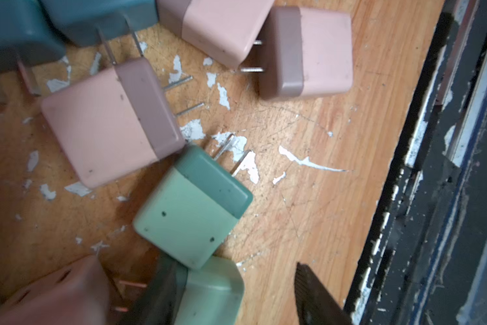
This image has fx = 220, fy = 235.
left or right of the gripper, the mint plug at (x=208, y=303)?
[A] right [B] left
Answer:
B
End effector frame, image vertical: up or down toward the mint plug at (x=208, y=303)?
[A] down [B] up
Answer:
A
